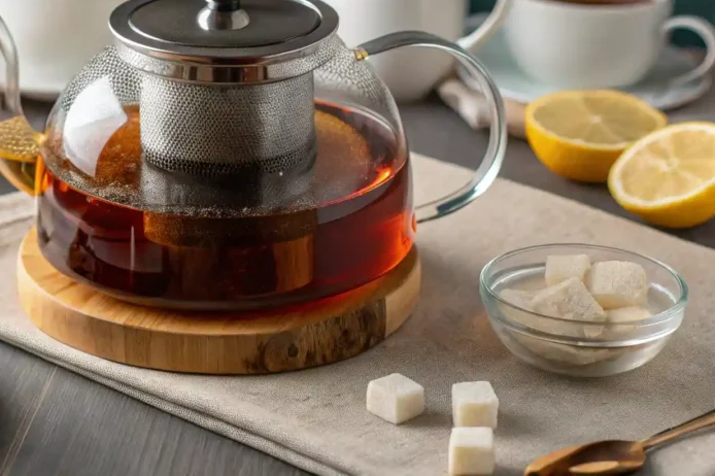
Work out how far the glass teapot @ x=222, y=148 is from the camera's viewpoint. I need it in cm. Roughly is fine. Looks like 76 cm.
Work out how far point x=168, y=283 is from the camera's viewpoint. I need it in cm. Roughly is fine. Looks like 75 cm.
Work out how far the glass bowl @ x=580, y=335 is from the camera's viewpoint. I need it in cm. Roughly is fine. Looks like 73 cm.
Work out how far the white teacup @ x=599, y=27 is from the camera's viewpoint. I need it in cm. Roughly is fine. Looks like 103 cm.
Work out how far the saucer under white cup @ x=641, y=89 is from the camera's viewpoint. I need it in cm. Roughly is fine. Looks like 107 cm.
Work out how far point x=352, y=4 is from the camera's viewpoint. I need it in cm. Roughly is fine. Looks like 103 cm.
